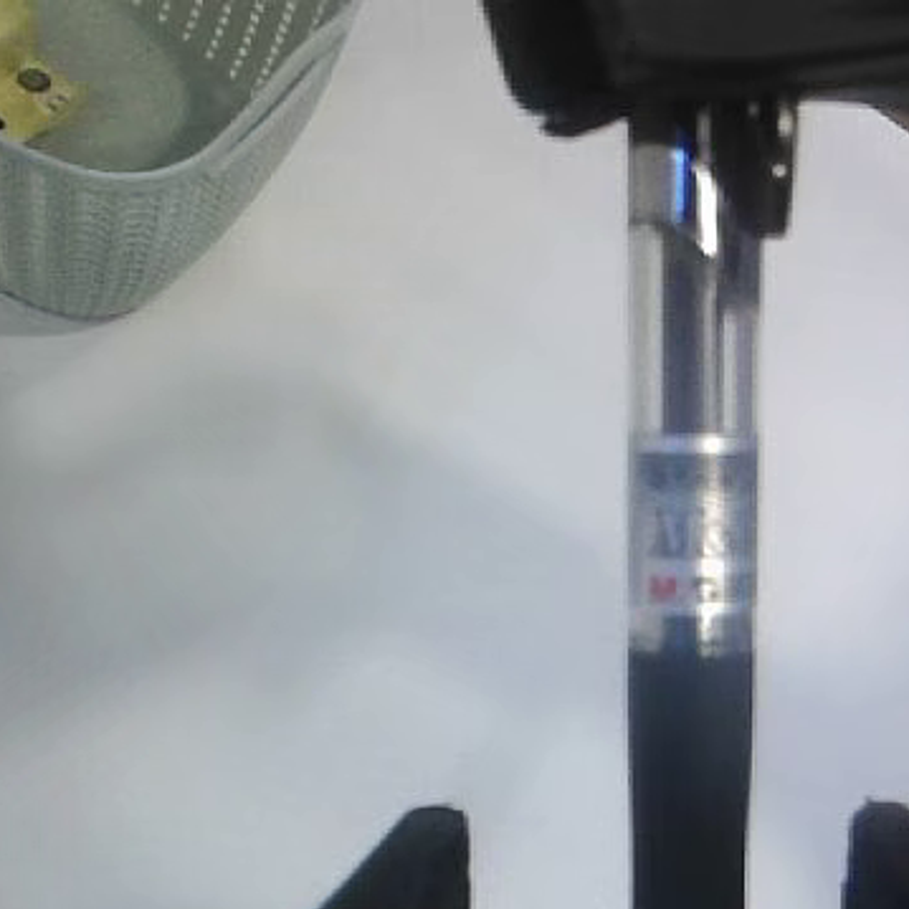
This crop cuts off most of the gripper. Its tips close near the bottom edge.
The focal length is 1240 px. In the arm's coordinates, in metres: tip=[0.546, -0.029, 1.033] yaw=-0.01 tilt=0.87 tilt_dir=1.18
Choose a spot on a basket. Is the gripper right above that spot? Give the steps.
Basket: pixel (105, 219)
Going straight down, the gripper lands at: (660, 895)
Error right in the image ≈ -0.078 m
Error up in the image ≈ 0.216 m
Image right, in the arm's axes = (cos(yaw), sin(yaw)) = (cos(-0.01), sin(-0.01)) = (1.000, -0.010)
Image up, in the arm's axes = (-sin(yaw), cos(yaw)) = (0.010, 1.000)
Move = error right × image right + error up × image up = -0.078 × (1.000, -0.010) + 0.216 × (0.010, 1.000) = (-0.076, 0.217) m
New position = tip + move = (0.546, -0.029) + (-0.076, 0.217) = (0.470, 0.188) m
Distance to move = √((-0.076)² + 0.217²) = 0.230 m
Lined up (within 0.02 m)? 0.230 ≥ 0.02, so no
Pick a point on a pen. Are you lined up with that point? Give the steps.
Pen: pixel (689, 760)
Going straight down, the gripper lands at: (660, 895)
Error right in the image ≈ -0.008 m (measured parallel to the ground, though from here the point appears right of the landing spot)
Error up in the image ≈ 0.007 m
Image right, in the arm's axes = (cos(yaw), sin(yaw)) = (cos(-0.01), sin(-0.01)) = (1.000, -0.010)
Image up, in the arm's axes = (-sin(yaw), cos(yaw)) = (0.010, 1.000)
Move = error right × image right + error up × image up = -0.008 × (1.000, -0.010) + 0.007 × (0.010, 1.000) = (-0.008, 0.007) m
New position = tip + move = (0.546, -0.029) + (-0.008, 0.007) = (0.538, -0.022) m
Distance to move = √((-0.008)² + 0.007²) = 0.011 m
Lined up (within 0.02 m)? 0.011 < 0.02, so yes
